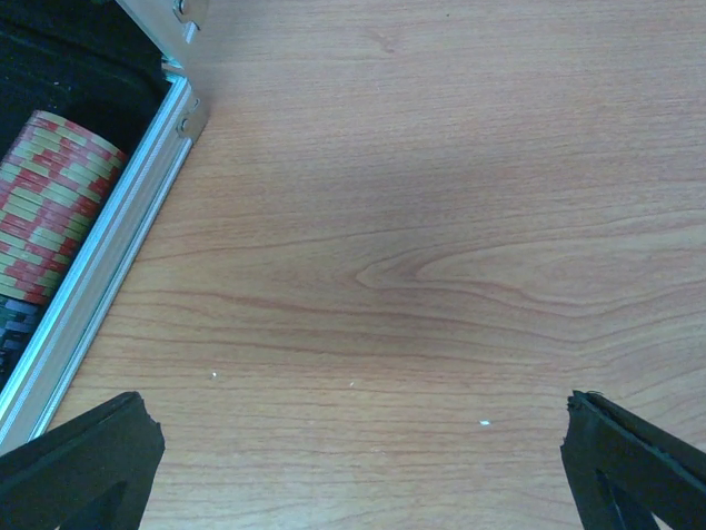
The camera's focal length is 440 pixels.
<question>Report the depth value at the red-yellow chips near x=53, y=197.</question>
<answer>0.162 m</answer>
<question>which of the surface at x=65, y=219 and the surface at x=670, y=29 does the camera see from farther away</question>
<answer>the surface at x=670, y=29</answer>
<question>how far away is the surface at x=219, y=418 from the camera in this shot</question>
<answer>0.181 m</answer>
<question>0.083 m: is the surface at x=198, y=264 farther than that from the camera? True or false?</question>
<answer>true</answer>
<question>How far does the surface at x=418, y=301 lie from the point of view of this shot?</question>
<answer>0.192 m</answer>
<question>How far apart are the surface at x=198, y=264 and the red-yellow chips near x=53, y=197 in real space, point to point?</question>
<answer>0.060 m</answer>
